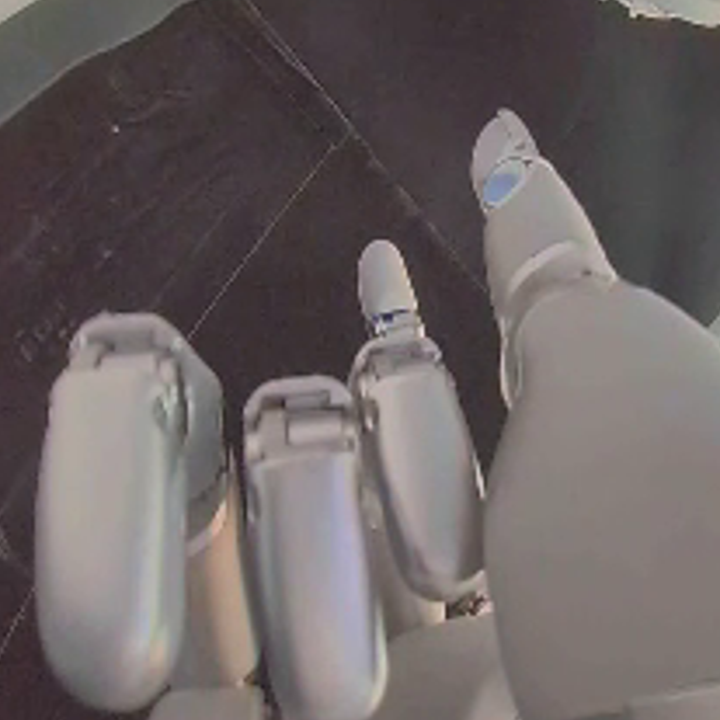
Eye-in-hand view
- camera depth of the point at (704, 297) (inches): 43
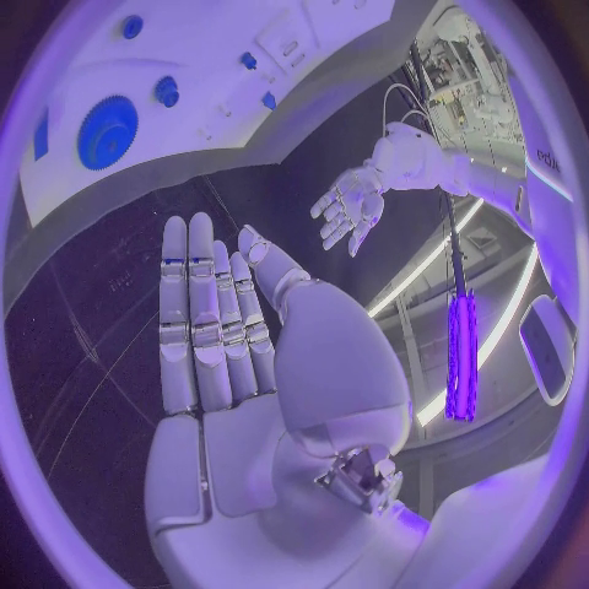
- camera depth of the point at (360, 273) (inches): 48
